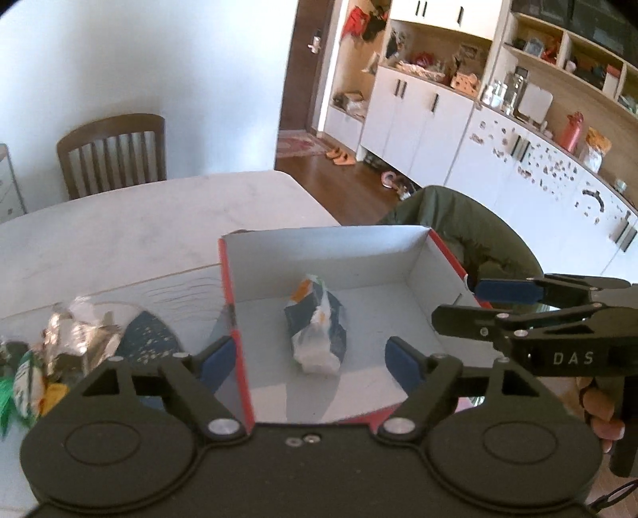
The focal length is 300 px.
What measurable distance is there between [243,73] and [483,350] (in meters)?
1.288

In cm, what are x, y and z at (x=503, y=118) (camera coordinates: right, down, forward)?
(114.7, -93.1, 134.8)

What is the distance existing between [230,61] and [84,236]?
3.206 ft

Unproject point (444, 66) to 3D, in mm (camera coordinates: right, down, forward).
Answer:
(1047, -1639, 1783)

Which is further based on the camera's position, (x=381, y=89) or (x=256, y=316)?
(x=381, y=89)

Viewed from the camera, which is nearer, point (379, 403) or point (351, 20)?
point (379, 403)

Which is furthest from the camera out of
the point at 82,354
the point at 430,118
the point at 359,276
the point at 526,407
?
the point at 430,118

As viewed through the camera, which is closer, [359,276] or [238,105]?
[359,276]

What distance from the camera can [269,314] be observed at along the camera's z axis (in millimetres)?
379

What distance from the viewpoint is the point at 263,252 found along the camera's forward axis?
34.2 centimetres

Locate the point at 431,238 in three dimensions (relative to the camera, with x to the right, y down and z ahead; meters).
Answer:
(0.166, -0.048, 0.397)

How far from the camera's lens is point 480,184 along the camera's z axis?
1645 mm

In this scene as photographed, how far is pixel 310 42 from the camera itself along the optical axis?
229.9 cm

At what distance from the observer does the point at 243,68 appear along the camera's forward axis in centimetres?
101.7

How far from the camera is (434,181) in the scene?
77.84 inches

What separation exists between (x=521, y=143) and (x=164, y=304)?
187.5 centimetres

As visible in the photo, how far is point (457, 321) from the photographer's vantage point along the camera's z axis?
15.9 cm

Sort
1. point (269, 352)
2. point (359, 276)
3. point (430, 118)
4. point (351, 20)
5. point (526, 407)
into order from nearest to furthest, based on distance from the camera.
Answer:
point (526, 407)
point (269, 352)
point (359, 276)
point (430, 118)
point (351, 20)

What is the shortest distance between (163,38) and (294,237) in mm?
1098

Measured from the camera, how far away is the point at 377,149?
2388 mm

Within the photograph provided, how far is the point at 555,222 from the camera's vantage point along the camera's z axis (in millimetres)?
1250

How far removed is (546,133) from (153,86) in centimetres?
218.2

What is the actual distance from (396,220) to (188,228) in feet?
1.886
